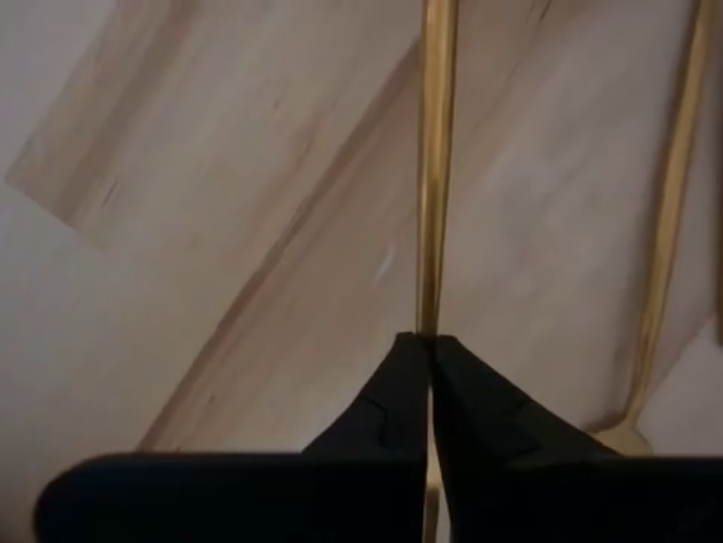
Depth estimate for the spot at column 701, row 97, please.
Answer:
15.7 cm.
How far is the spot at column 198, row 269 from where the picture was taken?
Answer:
16.8 cm.
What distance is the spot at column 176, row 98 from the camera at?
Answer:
16.8 cm.
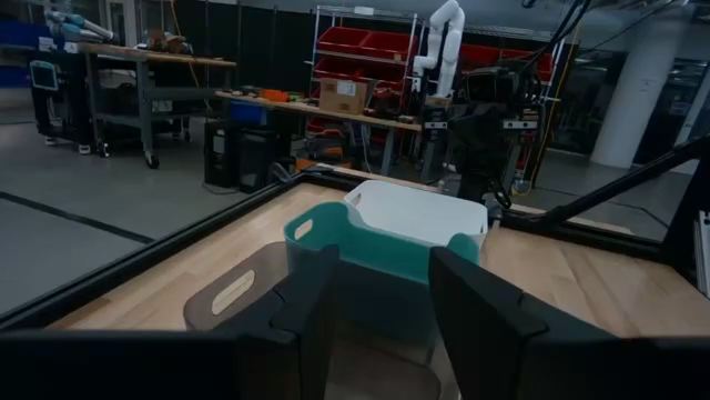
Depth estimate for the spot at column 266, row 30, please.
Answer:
442.8 cm.
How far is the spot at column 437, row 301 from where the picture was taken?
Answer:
9.7 cm.
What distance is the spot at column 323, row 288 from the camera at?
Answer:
7.6 cm.
